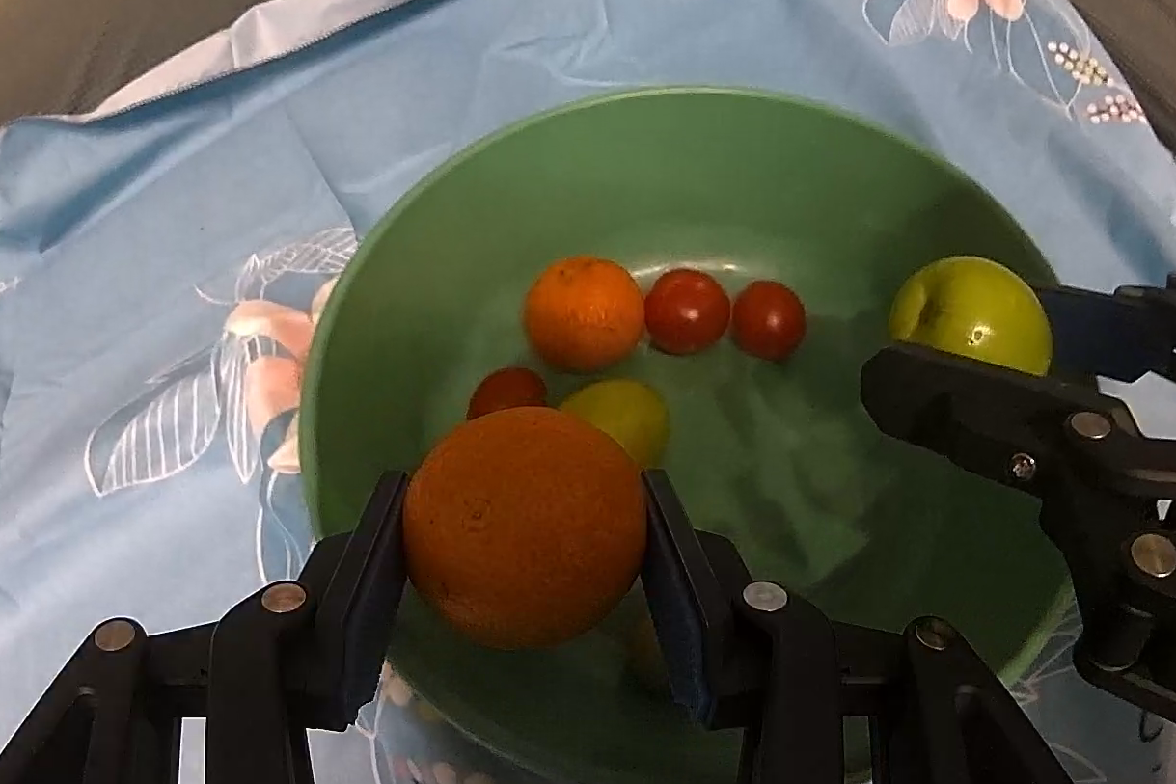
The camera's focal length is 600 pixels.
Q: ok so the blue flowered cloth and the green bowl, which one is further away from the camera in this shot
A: the blue flowered cloth
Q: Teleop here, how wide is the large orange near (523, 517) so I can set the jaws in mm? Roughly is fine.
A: 42 mm
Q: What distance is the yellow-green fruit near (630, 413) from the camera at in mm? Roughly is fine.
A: 172 mm
